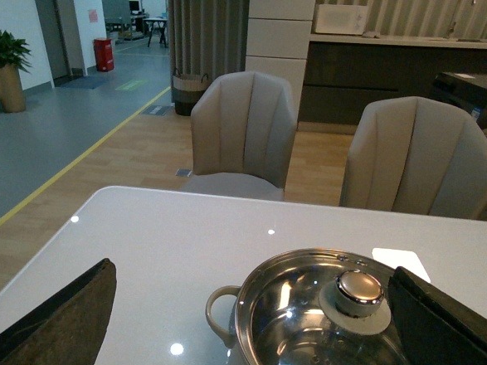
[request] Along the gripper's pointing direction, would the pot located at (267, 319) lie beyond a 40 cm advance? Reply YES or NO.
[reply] NO
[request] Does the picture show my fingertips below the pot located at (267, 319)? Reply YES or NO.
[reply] NO.
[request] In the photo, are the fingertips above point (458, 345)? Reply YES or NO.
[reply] YES.
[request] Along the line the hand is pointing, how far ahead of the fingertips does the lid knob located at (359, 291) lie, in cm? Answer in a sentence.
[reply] The fingertips would draw even with the lid knob located at (359, 291) after a forward move of 16.7 cm.
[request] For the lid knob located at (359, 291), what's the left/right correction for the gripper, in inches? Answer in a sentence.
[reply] The TCP must translate sideways to align with the lid knob located at (359, 291), by 5.2 in right.
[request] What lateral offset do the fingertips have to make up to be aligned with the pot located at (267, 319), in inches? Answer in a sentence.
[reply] Laterally, the pot located at (267, 319) lies away from the gripper tips by 1.9 in right.
